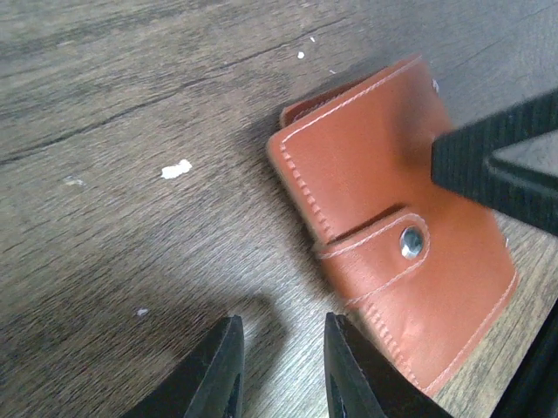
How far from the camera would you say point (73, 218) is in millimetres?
83

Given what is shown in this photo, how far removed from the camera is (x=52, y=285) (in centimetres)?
8.0

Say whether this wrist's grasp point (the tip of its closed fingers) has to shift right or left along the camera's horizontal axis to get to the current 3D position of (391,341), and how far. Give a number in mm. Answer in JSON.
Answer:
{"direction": "right", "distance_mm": 34}

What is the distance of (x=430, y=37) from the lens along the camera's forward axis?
155mm

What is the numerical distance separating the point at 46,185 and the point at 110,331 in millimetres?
39

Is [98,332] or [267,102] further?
[267,102]

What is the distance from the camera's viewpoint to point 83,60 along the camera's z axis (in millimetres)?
87

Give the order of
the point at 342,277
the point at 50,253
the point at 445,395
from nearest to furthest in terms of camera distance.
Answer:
1. the point at 50,253
2. the point at 342,277
3. the point at 445,395

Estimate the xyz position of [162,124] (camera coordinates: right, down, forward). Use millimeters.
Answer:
(-34, -25, 95)

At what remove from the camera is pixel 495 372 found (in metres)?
0.154

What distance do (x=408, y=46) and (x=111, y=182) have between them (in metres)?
0.132

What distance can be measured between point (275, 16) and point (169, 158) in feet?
0.208

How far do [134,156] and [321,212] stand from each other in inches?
2.11

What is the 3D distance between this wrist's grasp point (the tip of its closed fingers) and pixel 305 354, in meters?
0.019

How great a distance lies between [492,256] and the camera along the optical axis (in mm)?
133

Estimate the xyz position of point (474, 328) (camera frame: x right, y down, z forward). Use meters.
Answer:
(0.072, 0.044, 0.127)

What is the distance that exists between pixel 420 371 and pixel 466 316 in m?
0.029

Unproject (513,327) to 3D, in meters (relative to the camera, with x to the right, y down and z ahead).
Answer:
(0.112, 0.056, 0.163)

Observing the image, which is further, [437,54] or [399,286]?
[437,54]

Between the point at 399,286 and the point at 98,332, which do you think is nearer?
the point at 98,332

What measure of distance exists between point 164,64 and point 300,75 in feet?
0.151

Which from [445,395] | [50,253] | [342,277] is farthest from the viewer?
[445,395]

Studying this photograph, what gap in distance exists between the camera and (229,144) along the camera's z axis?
104mm

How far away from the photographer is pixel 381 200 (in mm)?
110

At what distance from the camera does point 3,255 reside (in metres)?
0.076

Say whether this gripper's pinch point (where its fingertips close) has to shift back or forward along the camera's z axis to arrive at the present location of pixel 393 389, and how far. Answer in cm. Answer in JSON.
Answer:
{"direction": "back", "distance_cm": 3.9}

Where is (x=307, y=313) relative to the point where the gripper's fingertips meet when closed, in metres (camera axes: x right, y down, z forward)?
(0.007, -0.002, 0.016)
